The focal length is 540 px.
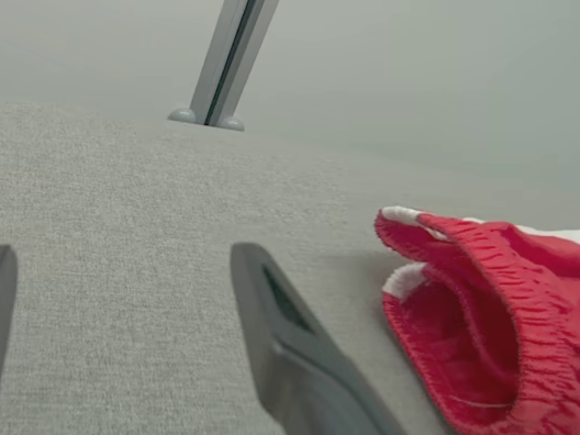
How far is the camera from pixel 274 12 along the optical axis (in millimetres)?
701

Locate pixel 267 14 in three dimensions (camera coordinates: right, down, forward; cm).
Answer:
(-2.8, -25.5, 70.1)

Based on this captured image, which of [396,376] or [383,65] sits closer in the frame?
[396,376]

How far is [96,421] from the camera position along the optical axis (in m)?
0.166

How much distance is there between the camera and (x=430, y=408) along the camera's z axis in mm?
238

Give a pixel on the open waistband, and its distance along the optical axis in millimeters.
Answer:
(489, 328), 248 millimeters

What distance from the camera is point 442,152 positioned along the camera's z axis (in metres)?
0.935

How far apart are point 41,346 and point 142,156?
0.175 m

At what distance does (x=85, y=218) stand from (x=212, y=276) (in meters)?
0.068

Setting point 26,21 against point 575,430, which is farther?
point 26,21

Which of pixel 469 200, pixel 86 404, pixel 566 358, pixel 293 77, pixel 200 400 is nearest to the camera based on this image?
pixel 86 404

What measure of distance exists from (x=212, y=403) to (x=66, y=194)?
5.23 inches

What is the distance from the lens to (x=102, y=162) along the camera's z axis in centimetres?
30.3

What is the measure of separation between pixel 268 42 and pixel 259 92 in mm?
71

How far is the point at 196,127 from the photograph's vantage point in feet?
1.365

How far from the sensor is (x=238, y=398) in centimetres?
19.9

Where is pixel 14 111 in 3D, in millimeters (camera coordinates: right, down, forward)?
(-181, -72, 332)

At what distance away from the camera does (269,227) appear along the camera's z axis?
305mm
